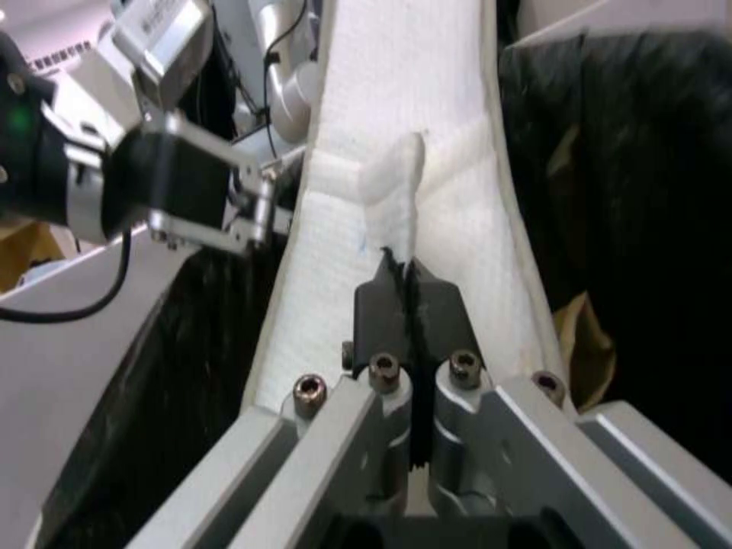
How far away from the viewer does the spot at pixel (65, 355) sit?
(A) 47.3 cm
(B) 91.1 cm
A
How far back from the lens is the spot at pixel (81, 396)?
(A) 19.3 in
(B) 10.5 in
A
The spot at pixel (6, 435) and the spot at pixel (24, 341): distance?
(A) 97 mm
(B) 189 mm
A
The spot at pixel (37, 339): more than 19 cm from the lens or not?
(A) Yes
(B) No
A
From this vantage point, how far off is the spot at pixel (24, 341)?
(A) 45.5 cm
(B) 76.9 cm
A
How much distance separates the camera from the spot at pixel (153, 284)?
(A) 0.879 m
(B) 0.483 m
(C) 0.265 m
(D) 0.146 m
B
